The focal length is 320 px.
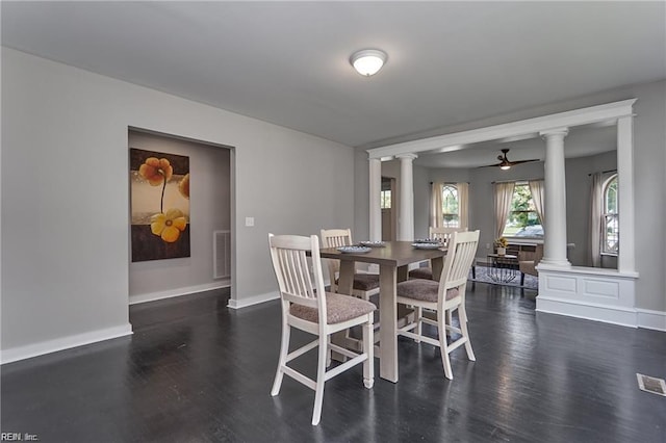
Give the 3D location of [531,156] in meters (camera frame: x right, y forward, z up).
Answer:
(4.26, 6.90, 1.40)

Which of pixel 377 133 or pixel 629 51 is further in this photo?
pixel 377 133

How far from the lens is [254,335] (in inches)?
123

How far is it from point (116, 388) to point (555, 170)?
16.1ft

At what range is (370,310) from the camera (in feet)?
6.96

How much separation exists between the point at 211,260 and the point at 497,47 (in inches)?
184

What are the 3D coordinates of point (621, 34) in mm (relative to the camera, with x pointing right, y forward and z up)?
(2192, 2438, 1418)

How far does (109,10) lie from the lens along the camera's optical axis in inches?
83.6

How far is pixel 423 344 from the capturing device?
9.50 feet

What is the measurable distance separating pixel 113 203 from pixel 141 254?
1470 mm

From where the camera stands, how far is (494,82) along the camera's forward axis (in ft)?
10.7

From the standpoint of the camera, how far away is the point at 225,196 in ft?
17.6

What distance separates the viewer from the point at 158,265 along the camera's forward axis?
460 cm

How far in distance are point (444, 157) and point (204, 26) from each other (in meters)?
5.80

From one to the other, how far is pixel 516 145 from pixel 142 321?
6420mm

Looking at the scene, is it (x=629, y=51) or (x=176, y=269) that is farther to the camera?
(x=176, y=269)

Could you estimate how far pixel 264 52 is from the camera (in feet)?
8.67

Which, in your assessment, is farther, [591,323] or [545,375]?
[591,323]

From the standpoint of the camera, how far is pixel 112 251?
312cm

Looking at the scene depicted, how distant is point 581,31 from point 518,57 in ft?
1.48

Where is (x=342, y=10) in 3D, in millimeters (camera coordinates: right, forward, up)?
(65, 2125, 1394)

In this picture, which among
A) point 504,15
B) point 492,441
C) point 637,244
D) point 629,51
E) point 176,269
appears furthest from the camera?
point 176,269

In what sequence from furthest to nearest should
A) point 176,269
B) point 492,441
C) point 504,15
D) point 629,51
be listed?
1. point 176,269
2. point 629,51
3. point 504,15
4. point 492,441
